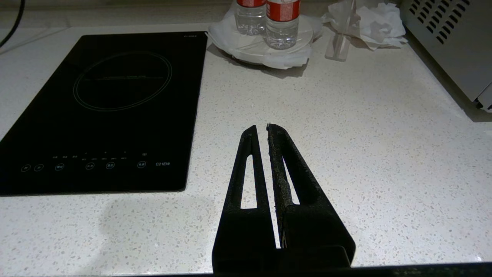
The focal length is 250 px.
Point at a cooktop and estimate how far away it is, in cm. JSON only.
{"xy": [98, 139], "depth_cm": 40.1}
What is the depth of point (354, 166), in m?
0.367
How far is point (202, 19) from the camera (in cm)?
63.5
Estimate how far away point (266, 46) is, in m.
0.520
